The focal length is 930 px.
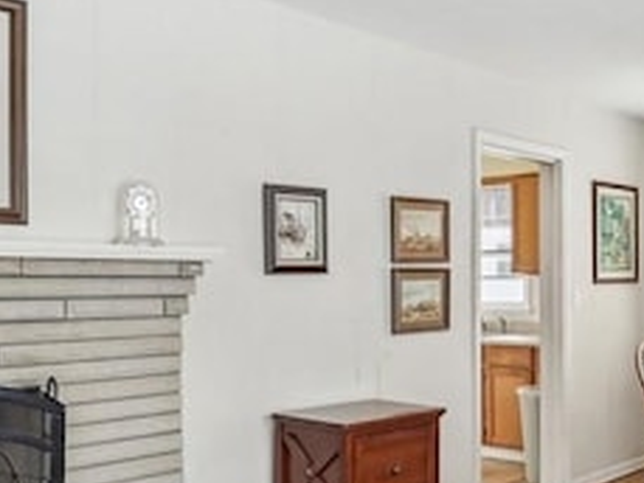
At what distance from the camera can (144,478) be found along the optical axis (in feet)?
11.0

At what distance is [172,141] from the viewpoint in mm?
3572

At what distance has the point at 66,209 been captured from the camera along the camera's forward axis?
10.8 feet

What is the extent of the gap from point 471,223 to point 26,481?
8.15ft

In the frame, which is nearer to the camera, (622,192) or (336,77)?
(336,77)

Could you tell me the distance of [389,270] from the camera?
4.29m

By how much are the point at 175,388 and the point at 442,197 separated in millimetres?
1716

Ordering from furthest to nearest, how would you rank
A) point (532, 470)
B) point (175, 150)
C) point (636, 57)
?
point (532, 470) > point (636, 57) > point (175, 150)

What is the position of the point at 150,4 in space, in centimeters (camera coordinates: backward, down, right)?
(-354, -82, -56)

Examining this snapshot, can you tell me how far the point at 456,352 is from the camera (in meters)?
4.59

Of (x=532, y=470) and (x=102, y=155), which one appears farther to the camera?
(x=532, y=470)

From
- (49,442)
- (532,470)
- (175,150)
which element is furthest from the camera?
(532,470)

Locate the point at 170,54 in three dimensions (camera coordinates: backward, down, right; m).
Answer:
(-3.59, -0.65, -0.50)

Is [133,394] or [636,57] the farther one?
[636,57]

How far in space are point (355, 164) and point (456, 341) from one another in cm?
106

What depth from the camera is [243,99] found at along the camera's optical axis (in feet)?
12.5

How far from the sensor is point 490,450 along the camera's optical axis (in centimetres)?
662

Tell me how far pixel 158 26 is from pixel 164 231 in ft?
2.36

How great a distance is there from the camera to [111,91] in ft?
11.2

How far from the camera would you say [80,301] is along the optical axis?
10.5 feet

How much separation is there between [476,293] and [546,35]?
135cm

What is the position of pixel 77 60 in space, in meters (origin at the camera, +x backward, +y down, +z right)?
(-3.34, -0.58, -0.75)

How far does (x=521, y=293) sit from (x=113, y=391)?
4287 mm
